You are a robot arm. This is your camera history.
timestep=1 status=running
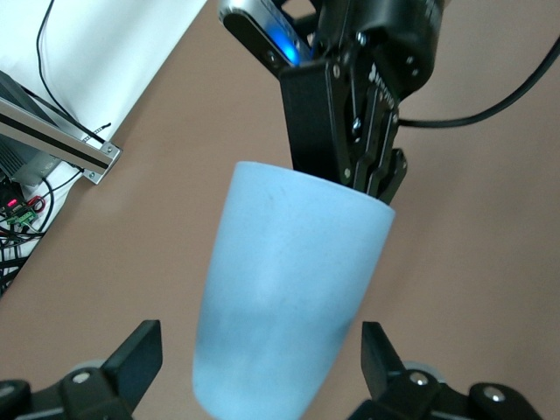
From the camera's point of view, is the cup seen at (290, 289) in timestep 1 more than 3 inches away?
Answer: yes
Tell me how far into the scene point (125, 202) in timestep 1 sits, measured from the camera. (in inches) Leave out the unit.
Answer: 24.9
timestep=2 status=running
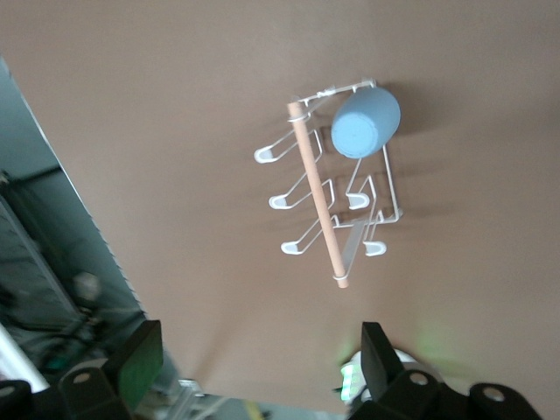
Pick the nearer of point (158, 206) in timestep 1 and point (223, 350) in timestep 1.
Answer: point (223, 350) in timestep 1
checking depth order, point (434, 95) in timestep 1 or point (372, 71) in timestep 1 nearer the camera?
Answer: point (372, 71) in timestep 1
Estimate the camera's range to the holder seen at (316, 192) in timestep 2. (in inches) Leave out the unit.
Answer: 16.1
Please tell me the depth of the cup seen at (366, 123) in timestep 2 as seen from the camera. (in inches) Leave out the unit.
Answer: 14.4
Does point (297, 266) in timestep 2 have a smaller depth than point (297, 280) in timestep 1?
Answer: no
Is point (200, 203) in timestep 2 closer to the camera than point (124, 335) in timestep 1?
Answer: no
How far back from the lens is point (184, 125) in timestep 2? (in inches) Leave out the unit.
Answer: 25.3
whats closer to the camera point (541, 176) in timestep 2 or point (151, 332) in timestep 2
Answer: point (151, 332) in timestep 2
